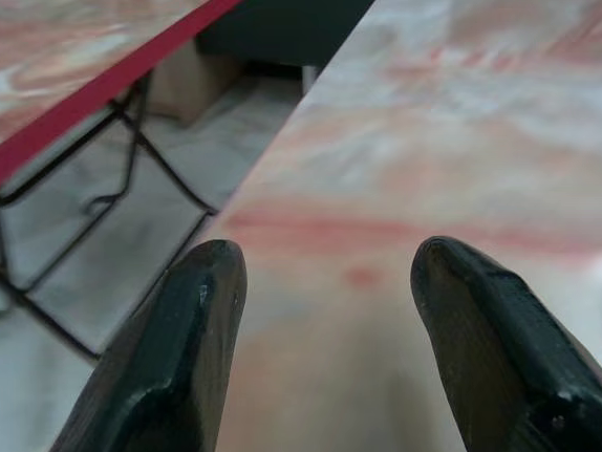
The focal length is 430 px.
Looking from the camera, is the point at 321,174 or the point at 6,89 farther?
the point at 6,89

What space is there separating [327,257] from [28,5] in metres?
0.347

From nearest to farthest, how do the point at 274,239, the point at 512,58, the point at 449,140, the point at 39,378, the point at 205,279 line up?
the point at 205,279 < the point at 274,239 < the point at 449,140 < the point at 512,58 < the point at 39,378

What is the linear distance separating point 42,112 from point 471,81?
0.229 meters

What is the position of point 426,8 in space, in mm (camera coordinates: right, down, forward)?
(84, -145, 284)

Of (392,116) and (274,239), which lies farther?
(392,116)

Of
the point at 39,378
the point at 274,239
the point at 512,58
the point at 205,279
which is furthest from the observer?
the point at 39,378

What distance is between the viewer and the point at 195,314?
7.1 cm

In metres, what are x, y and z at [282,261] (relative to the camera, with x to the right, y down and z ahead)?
(-0.006, 0.012, 0.135)

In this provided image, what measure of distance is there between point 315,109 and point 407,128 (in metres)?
0.045

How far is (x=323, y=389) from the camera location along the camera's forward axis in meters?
0.090

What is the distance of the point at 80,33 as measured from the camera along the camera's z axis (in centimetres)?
29.7

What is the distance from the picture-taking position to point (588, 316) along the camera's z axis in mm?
119

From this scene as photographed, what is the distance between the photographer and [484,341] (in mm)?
68

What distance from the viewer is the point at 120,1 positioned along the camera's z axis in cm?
33.8

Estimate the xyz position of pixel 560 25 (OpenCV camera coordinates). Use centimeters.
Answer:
(15.4, -11.9, 25.2)

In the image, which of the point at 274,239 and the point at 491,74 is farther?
the point at 491,74

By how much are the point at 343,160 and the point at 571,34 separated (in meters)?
0.176

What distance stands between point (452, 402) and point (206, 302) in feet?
0.158

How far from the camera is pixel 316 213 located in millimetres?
153

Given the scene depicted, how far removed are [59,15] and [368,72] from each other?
9.70 inches

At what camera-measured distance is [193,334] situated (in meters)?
0.068

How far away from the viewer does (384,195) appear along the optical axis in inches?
6.18
